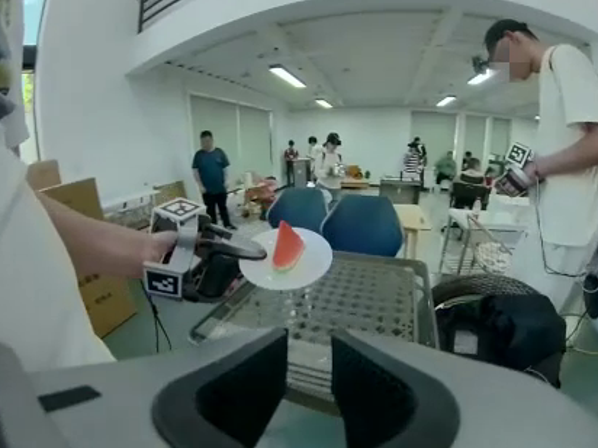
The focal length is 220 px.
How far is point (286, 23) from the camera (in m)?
2.075
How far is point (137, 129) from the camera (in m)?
2.552
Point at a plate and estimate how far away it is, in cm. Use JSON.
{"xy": [304, 267], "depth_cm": 34.2}
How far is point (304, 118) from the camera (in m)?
5.848
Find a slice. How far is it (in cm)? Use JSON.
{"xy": [285, 242], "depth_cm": 34.3}
